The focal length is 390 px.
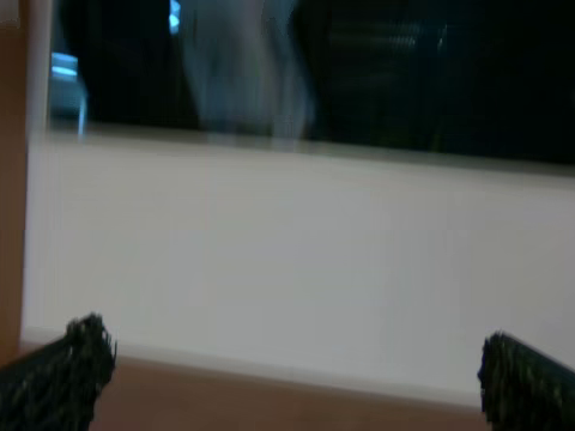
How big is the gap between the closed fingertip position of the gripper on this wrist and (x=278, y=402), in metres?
0.55

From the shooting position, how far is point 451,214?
0.60 metres

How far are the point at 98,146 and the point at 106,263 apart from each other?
0.20m

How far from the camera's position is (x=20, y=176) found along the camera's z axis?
644mm

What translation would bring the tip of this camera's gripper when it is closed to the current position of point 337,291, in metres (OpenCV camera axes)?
(0.079, 0.088, 0.527)

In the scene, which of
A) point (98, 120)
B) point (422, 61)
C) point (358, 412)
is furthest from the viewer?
point (98, 120)

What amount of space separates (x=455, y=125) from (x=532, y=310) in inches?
12.36

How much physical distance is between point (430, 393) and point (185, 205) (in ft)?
1.64

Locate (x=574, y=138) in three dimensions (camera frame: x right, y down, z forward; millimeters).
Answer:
(457, -123, 604)

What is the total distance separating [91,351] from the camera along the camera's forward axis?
9.4cm

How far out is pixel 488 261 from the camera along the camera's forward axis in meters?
0.59

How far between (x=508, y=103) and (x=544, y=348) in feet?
1.28

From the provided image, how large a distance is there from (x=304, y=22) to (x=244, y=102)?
16.5 cm

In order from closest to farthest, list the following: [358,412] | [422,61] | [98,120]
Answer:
[358,412] < [422,61] < [98,120]

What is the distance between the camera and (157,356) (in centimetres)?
66.5

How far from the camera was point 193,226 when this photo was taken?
64.5 centimetres

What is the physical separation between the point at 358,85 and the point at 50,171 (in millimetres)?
539

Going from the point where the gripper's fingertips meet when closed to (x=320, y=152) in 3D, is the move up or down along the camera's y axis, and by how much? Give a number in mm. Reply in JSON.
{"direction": "up", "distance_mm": 138}

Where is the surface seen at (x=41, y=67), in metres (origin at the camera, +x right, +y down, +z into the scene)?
(-0.407, -0.245, 0.646)

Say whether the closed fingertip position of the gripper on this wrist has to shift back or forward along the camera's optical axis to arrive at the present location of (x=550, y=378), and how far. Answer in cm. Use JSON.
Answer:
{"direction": "back", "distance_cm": 2.3}

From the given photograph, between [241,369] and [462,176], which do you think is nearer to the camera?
[462,176]

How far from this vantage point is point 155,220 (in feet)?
2.14

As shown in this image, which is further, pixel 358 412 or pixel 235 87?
pixel 235 87

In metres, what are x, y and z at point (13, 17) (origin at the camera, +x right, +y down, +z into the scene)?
(-0.412, -0.299, 0.590)

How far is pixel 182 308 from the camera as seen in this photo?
654 millimetres

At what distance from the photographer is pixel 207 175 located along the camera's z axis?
2.098ft

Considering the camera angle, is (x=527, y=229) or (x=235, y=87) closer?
(x=527, y=229)
